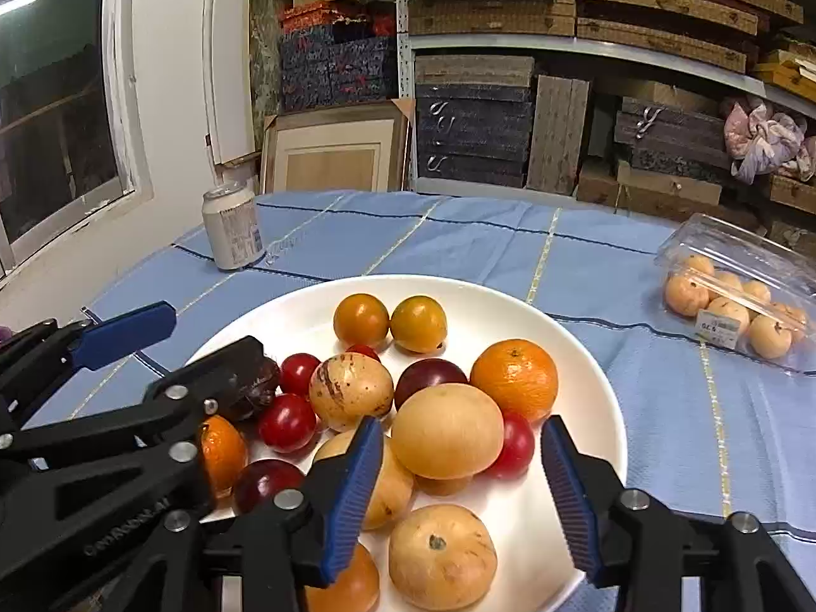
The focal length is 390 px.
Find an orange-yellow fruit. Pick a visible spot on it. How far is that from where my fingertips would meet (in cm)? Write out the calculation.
Where the fingertips would meet: pixel (463, 435), depth: about 12.9 cm
Orange-yellow fruit: pixel (514, 370), depth: about 19.8 cm
Forward = object depth - fingertip depth = 19.8 - 12.9 = 6.9 cm
Right of the fingertips: about 2.6 cm
Down from the fingertips: about -1.5 cm
Distance = sqrt(forward^2 + right^2 + down^2) = sqrt(6.9^2 + 2.6^2 + (-1.5)^2) = 7.5 cm
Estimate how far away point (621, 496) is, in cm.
7.2
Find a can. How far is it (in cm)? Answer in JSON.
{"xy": [229, 208], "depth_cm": 34.6}
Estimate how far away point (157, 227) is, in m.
1.033
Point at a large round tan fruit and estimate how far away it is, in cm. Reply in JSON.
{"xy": [443, 561], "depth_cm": 12.3}
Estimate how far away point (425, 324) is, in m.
0.247
